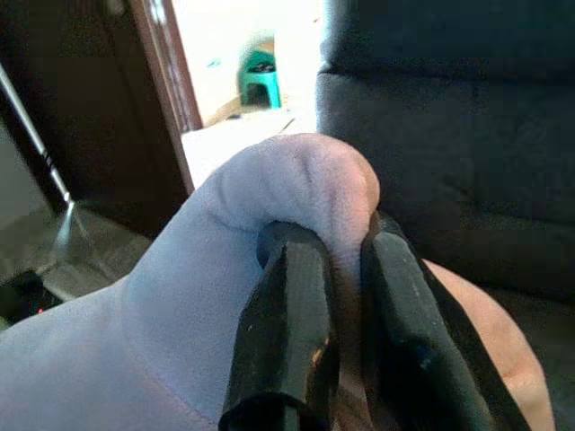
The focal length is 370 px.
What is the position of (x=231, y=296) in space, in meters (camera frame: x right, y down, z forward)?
(-0.016, 0.026, 0.105)

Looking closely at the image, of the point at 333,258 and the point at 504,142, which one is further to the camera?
the point at 504,142

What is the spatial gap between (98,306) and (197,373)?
52mm

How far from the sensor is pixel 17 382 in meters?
0.121

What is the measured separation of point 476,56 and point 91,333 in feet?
1.916

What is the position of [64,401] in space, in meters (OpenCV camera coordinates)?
(-0.070, 0.061, 0.113)

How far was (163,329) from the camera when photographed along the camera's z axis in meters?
0.109

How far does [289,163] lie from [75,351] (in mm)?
97

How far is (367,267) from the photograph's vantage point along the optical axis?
7.2cm

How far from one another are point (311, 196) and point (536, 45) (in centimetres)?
55.6

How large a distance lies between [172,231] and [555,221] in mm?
589

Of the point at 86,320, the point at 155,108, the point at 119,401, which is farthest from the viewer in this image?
the point at 155,108

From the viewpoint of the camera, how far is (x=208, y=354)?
101 mm

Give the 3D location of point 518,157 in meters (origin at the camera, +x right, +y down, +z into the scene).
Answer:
(0.335, -0.071, 0.524)

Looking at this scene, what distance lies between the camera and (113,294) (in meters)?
0.129

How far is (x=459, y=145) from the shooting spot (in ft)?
1.813

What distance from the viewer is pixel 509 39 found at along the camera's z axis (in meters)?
0.492

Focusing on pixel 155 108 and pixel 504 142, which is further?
pixel 155 108

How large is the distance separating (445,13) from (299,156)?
1.771ft

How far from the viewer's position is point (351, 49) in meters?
0.607

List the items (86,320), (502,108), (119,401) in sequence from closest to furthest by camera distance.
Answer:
1. (119,401)
2. (86,320)
3. (502,108)

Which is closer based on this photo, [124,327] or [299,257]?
[299,257]

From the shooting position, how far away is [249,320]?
2.48 inches
